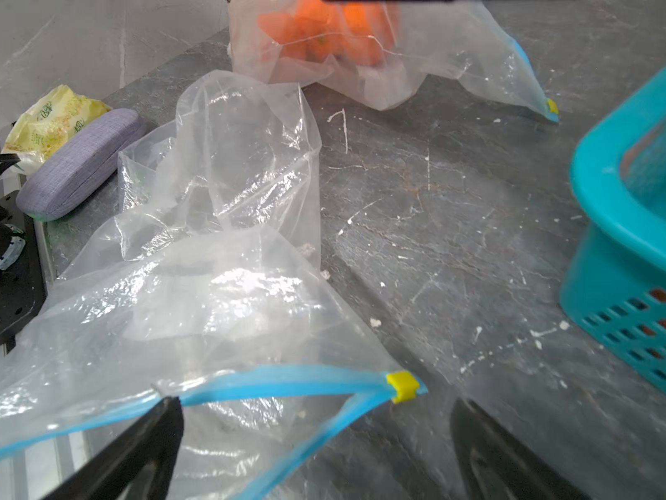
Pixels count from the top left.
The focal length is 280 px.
**Question:** What is the depth value of the spot at (x=434, y=442) in cm?
**Answer:** It's roughly 15.7 cm from the lens.

**Question:** What's the depth of the spot at (x=513, y=438) in this frame in cm?
**Answer:** It's about 7.1 cm away.

**Question:** how far away is the spot at (x=548, y=485) from the camera in this shot
Give it in cm.
**Answer:** That's 5.9 cm.

**Question:** Of the two, the spot at (x=546, y=211) and the spot at (x=617, y=173), which one is farther back?
**Answer:** The spot at (x=546, y=211) is more distant.

**Question:** Could you check which is nearer to the camera, the spot at (x=154, y=419) or the spot at (x=523, y=198)?
**Answer:** The spot at (x=154, y=419) is closer.

